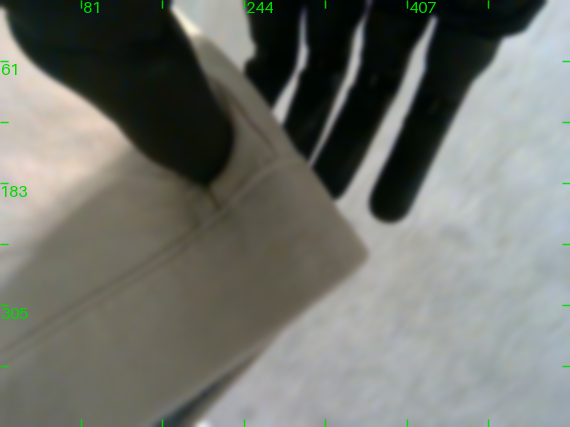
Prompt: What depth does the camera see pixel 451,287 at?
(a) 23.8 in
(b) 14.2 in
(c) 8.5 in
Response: (a)

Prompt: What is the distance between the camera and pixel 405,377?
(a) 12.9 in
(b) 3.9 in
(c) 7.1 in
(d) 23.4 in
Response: (d)

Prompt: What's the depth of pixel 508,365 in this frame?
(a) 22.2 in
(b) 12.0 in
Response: (a)

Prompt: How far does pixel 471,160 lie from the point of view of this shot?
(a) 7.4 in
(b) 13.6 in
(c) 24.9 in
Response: (c)

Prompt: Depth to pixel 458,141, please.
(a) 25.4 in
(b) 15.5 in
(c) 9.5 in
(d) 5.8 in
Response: (a)

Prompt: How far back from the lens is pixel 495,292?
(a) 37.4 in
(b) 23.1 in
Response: (b)

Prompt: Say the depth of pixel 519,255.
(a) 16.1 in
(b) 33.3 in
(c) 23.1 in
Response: (c)

